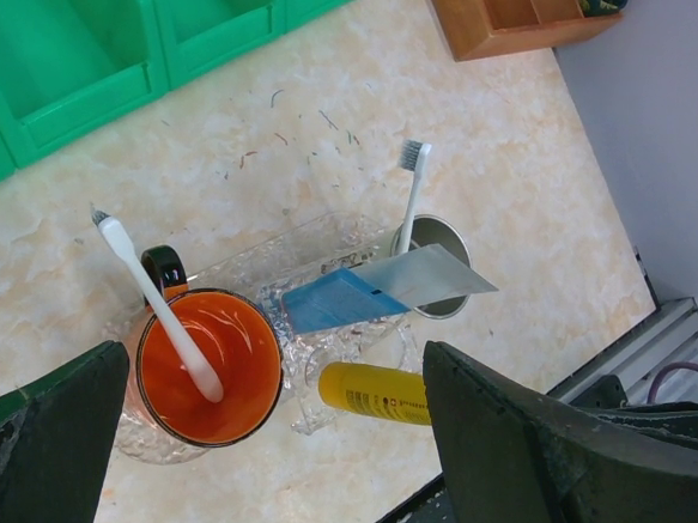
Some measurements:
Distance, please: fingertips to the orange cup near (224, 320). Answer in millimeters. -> I estimate 178 millimeters.
